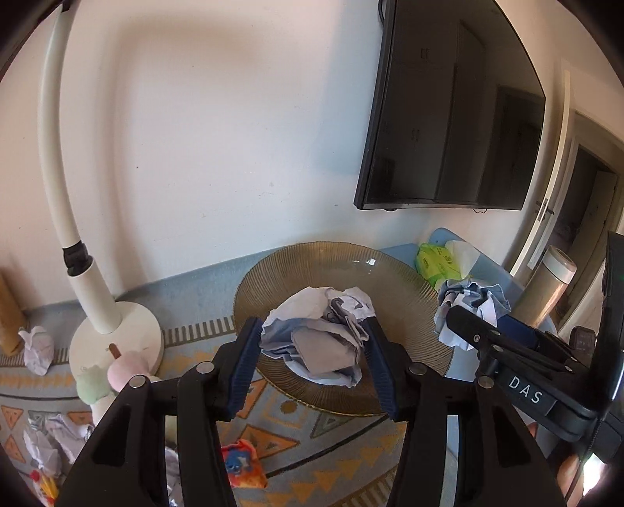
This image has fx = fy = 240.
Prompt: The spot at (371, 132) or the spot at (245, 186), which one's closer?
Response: The spot at (371, 132)

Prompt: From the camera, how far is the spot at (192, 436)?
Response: 1.8 in

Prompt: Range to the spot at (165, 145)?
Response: 8.9 in

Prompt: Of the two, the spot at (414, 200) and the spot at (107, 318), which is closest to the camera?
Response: The spot at (107, 318)

